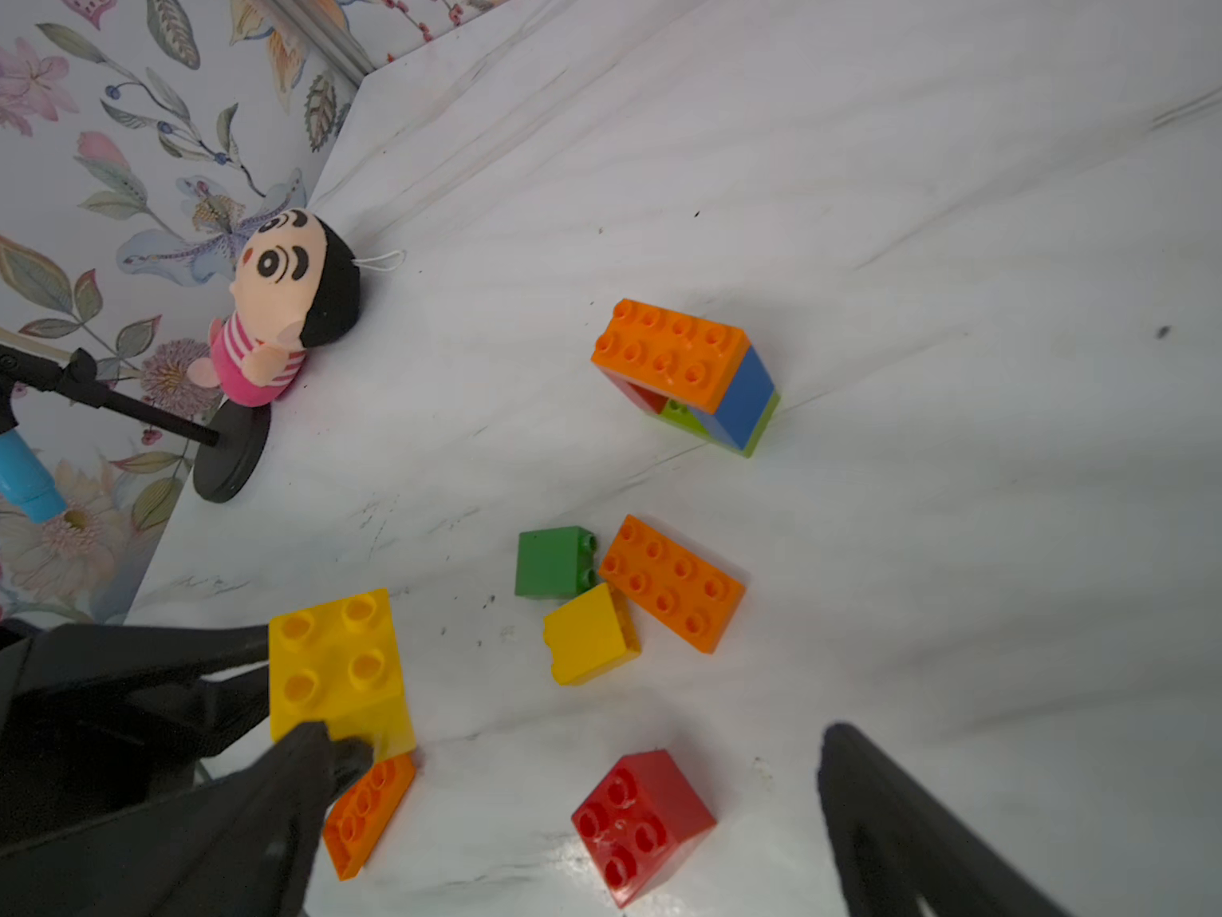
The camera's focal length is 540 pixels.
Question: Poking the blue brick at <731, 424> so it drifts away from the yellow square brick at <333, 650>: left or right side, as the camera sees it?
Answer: Left.

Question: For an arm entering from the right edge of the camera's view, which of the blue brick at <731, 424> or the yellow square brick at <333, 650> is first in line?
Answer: The blue brick.

